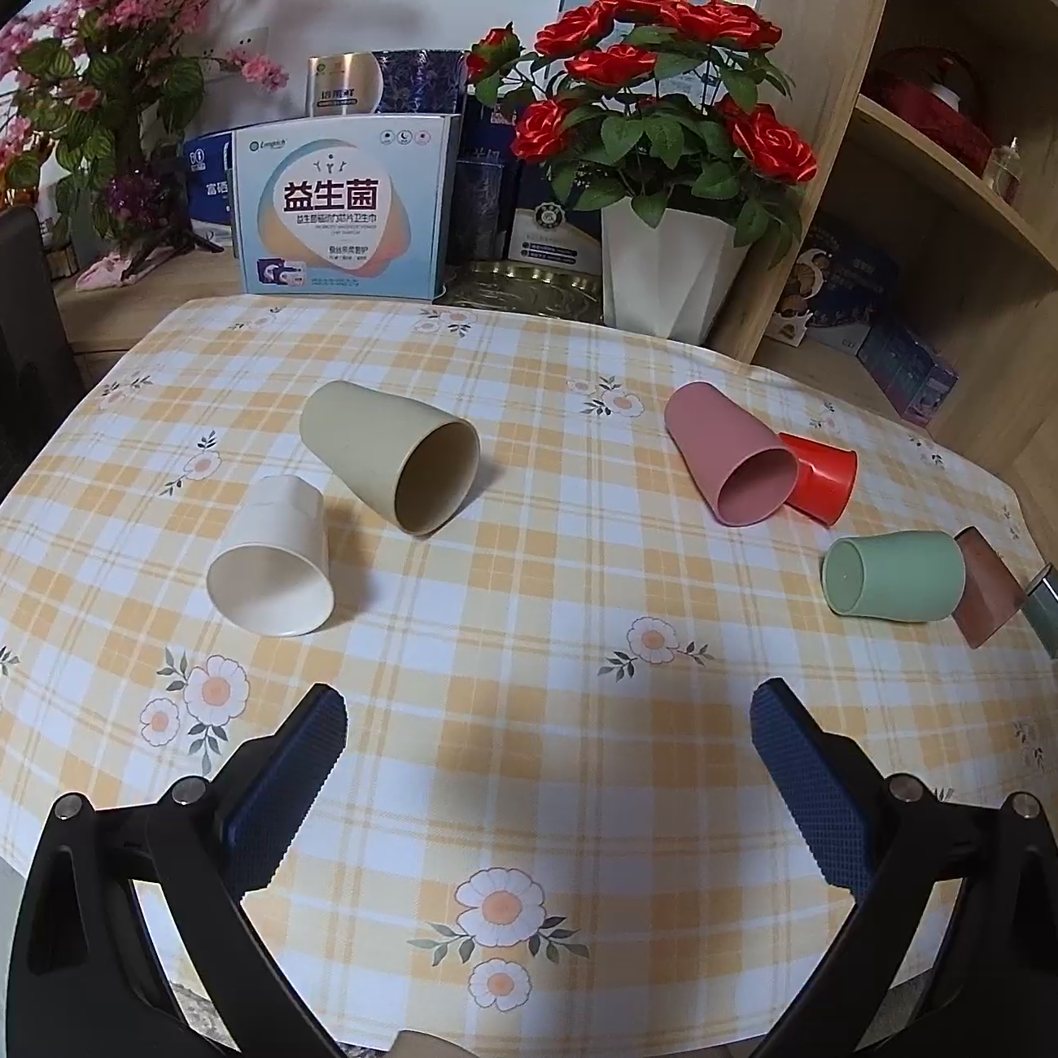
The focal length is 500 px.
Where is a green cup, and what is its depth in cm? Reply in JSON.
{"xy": [898, 574], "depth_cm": 27.7}
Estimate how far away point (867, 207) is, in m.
0.571
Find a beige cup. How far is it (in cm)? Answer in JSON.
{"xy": [401, 453], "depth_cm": 24.2}
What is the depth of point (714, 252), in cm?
40.4
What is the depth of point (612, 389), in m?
0.434
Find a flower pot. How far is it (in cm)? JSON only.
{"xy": [668, 277], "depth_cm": 44.0}
